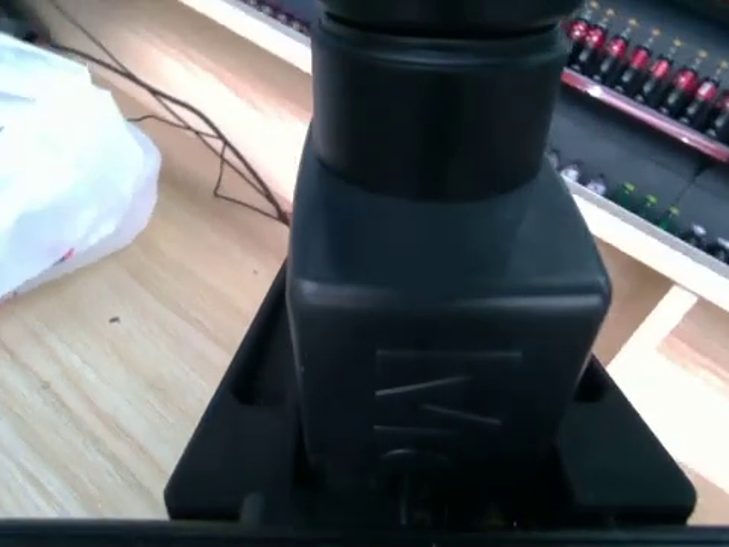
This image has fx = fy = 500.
i need the depth for the point at [286, 470]
I need it in inches. Answer: 2.7 in.
If I'm looking through this camera, how far away is the point at [155, 300] in inches? Answer: 13.7 in.
Need depth of the point at [219, 70] from the camera. I need it in inches. Answer: 23.6 in.
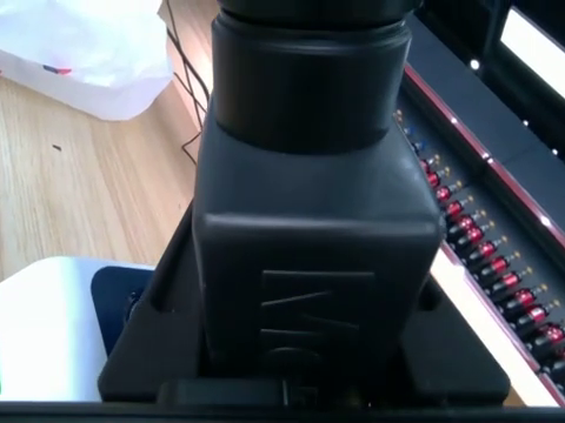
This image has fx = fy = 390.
i need the depth for the point at [51, 356]
I need it in inches. Answer: 3.6 in.
If I'm looking through this camera, how far away is the point at [130, 56] in inches? Answer: 11.1 in.
Need depth of the point at [67, 105] from the camera. I need it in inches. Answer: 11.3 in.
